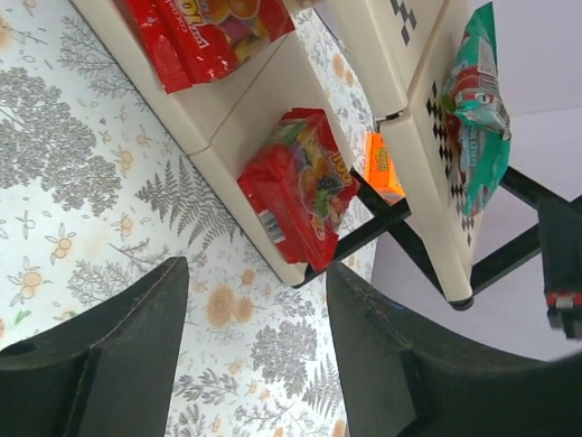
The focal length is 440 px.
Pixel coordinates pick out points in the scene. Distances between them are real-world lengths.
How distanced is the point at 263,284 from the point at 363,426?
45.5cm

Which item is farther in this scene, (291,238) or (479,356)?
(291,238)

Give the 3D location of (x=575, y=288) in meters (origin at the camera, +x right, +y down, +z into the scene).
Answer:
(0.197, 0.048, 0.316)

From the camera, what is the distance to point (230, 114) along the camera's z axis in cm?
46.3

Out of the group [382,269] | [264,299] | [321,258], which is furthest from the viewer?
[382,269]

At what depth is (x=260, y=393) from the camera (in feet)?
1.780

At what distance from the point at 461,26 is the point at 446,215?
0.204 m

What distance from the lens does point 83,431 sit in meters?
0.063

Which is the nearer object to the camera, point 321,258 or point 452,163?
point 452,163

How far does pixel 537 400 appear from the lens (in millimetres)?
44

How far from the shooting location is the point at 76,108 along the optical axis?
1.140 ft

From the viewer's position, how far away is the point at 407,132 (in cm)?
32.9

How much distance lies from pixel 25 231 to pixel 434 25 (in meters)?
0.379

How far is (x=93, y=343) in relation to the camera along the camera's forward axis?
76 mm

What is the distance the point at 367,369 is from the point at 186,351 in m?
0.382

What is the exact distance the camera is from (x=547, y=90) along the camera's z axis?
2.581 feet

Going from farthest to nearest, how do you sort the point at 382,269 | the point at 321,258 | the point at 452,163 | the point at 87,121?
the point at 382,269 → the point at 321,258 → the point at 452,163 → the point at 87,121

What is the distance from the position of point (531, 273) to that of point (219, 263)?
0.531m

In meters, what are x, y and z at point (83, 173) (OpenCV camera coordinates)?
(-0.172, -0.038, 0.351)

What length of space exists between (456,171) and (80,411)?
427mm

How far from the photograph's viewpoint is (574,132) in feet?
2.593

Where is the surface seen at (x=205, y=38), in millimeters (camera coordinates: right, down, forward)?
(-74, -154, 371)

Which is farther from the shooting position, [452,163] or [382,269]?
[382,269]
